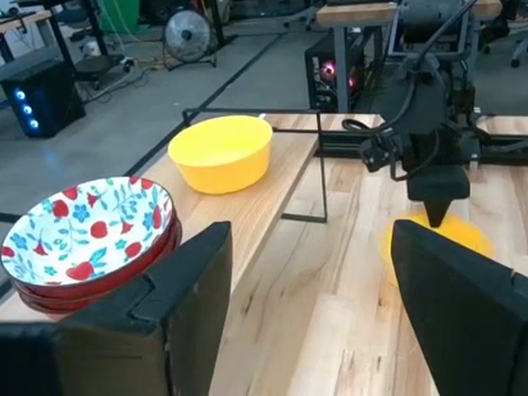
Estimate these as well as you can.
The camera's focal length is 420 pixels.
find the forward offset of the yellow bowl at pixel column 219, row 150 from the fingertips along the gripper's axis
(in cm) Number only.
36.3
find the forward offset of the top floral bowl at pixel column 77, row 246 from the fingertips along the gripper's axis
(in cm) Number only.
19.9
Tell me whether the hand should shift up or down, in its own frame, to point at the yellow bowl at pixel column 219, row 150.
down
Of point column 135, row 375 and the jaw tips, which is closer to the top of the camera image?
the jaw tips
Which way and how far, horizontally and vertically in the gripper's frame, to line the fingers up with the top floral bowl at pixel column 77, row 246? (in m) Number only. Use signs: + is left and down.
[0.175, 0.119]
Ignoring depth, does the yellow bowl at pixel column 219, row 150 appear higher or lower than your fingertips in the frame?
higher
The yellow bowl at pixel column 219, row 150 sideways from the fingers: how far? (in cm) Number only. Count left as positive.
7.9
